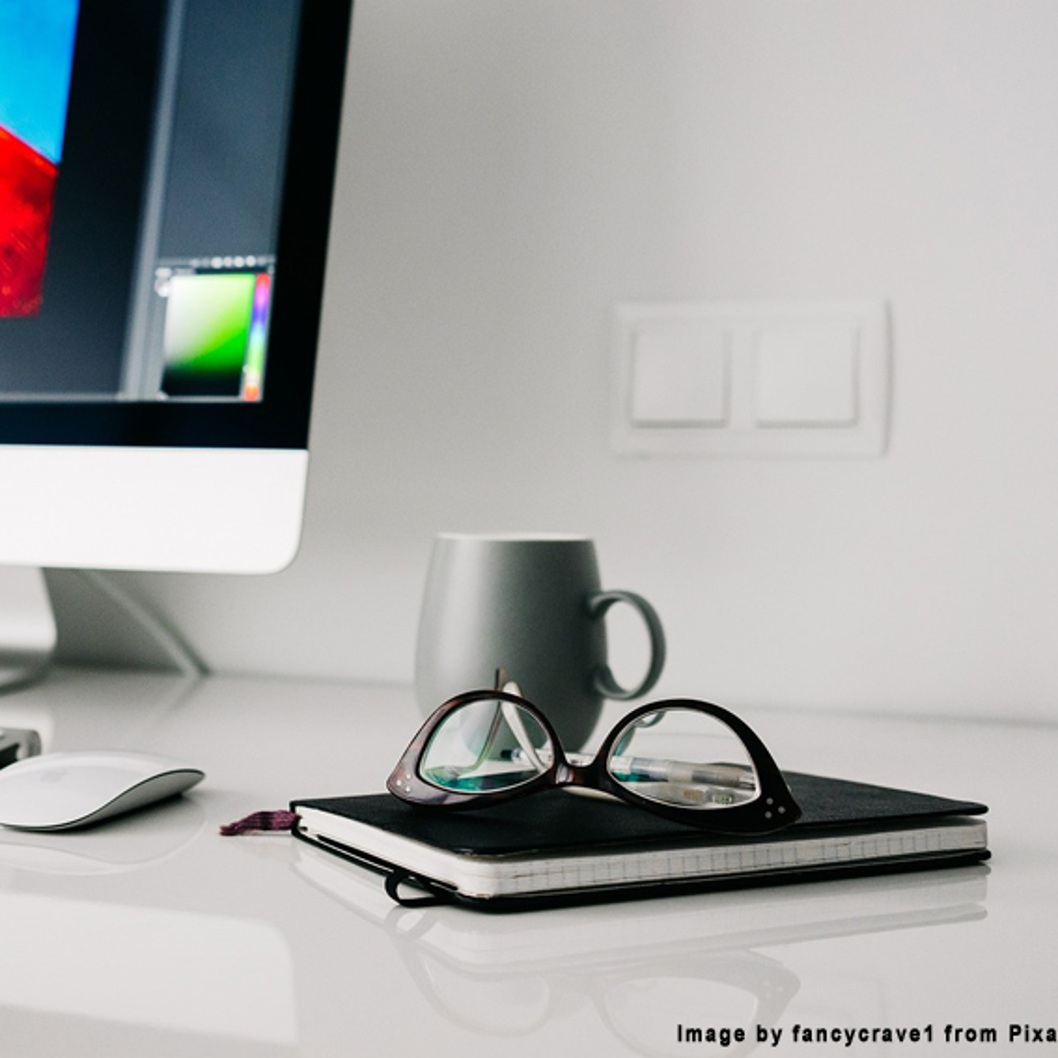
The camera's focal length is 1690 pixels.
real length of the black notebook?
Looks like 0.221 m.

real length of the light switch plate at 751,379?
Looks like 0.148 m.

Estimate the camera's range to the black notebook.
0.535 m.

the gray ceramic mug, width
About 0.112 m, judging by the image.

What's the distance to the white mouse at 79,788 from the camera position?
0.617 m, roughly.

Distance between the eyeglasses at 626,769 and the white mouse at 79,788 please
Roughly 0.198 m.

